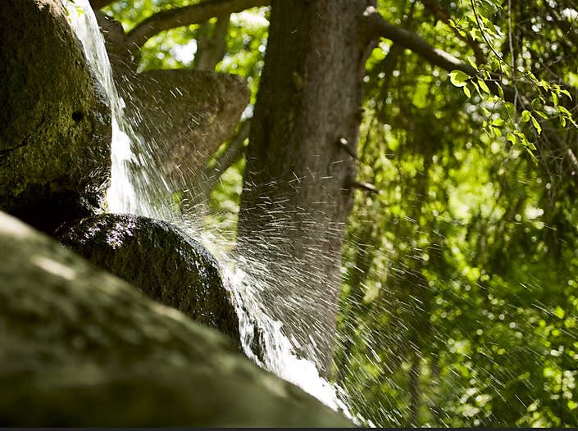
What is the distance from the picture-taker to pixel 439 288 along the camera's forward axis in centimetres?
1155

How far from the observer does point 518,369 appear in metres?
11.6

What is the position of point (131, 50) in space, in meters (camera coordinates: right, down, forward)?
(-1.43, -1.50, 7.78)

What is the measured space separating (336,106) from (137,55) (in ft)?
7.87

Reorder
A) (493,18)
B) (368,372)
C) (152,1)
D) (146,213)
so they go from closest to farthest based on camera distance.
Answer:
1. (146,213)
2. (493,18)
3. (368,372)
4. (152,1)

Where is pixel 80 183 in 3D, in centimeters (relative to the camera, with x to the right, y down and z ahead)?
(-94, -14, 386)

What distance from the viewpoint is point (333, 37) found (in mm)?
6565

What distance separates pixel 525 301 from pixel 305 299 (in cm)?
547

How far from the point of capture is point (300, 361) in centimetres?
513

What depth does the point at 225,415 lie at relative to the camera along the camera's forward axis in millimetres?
1184

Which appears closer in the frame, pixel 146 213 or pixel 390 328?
pixel 146 213

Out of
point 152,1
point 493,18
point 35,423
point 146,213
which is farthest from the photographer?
point 152,1

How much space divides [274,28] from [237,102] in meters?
1.25

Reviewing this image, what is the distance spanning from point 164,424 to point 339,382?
6.47 metres

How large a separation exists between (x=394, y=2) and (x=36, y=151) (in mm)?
8702

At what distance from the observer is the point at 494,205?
866 centimetres

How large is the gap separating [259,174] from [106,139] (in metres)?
2.54

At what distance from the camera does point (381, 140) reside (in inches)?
386

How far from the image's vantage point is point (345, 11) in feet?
21.9

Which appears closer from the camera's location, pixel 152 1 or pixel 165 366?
pixel 165 366

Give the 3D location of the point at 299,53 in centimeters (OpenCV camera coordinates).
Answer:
(8, -123, 654)

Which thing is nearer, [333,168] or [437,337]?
[333,168]

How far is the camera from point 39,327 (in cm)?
126
